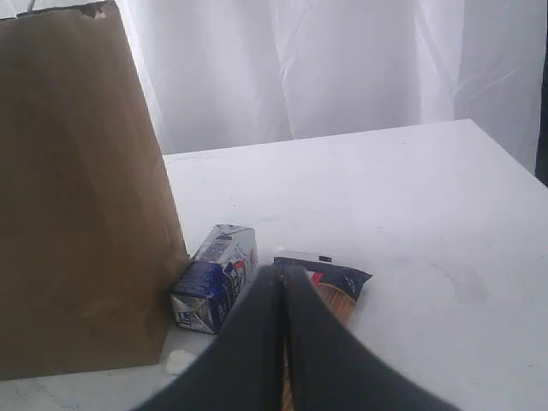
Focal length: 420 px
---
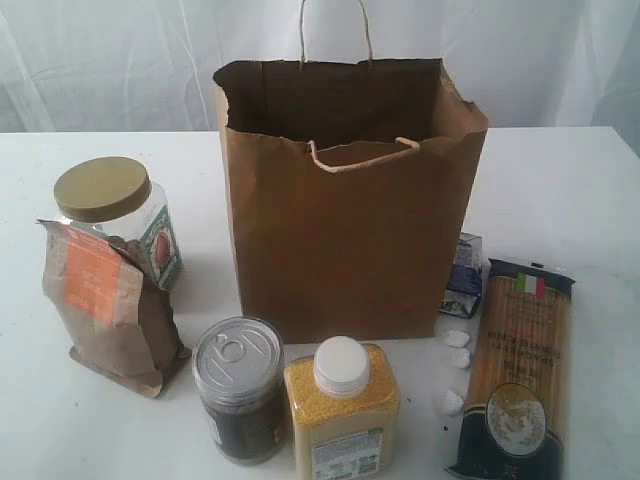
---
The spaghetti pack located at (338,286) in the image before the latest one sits 14 in from the camera.
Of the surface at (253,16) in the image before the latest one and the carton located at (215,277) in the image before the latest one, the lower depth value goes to the carton located at (215,277) in the image before the latest one.
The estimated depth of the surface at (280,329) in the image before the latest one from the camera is 4 in.
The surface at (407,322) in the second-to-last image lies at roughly 14 in from the camera.
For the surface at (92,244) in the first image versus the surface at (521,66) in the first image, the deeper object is the surface at (521,66) in the first image.
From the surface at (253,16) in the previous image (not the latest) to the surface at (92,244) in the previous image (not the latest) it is 21 in.
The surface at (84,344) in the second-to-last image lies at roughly 13 in from the camera.
